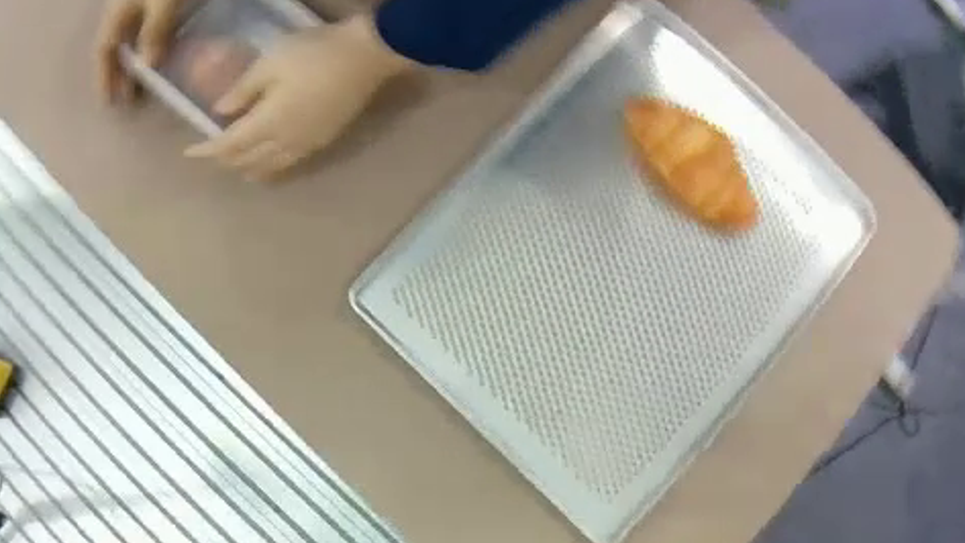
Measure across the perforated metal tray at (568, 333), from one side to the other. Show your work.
True span ≈ 30.6 cm
Edges: (492, 144), (748, 384)
Apparent span = √((748 - 492)² + (384 - 144)²) = 351 px
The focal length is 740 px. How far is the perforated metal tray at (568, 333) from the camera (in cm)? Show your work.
Depth = focal length · true span / apparent span = 740 · 30.6 / 351 = 64.5 cm
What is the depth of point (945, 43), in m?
1.42
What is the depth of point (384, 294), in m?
0.62
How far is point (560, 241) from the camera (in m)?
0.62
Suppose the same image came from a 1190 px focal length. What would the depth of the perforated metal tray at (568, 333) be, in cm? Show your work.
Depth = focal length · true span / apparent span = 1190 · 30.6 / 351 = 103.7 cm
